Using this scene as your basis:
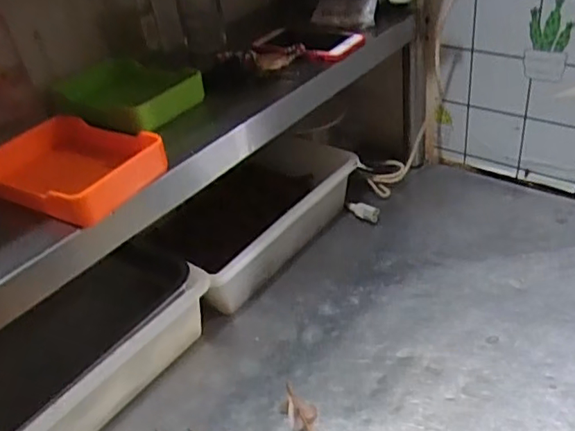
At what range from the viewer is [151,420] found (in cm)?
67.1

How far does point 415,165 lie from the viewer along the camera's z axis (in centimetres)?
101.7

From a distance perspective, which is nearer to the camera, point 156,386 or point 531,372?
point 531,372

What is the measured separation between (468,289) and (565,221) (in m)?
0.220

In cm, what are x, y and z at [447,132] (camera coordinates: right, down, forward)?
(29.4, -15.2, 100.6)

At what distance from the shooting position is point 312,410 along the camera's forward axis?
2.125ft

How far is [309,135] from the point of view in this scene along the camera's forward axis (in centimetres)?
99.8

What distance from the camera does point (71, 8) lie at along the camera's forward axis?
0.736m

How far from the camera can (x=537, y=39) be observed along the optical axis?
807mm

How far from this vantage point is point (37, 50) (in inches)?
29.64

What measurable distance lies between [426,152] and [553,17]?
1.077 ft

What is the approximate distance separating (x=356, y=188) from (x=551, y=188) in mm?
328

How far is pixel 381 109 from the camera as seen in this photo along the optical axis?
989 millimetres

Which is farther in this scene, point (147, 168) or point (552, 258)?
point (552, 258)

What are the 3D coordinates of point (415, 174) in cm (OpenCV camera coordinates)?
(23.4, -7.5, 100.3)

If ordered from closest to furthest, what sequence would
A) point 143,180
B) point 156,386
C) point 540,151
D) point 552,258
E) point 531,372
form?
point 143,180 < point 531,372 < point 156,386 < point 552,258 < point 540,151

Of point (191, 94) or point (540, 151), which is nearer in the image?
point (191, 94)

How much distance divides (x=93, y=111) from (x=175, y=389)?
0.365m

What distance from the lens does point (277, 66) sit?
2.397 ft

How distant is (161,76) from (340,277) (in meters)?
0.388

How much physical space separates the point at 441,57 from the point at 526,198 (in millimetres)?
276

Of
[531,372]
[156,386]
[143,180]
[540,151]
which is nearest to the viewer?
[143,180]

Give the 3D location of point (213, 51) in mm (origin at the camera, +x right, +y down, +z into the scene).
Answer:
(-111, -248, 842)
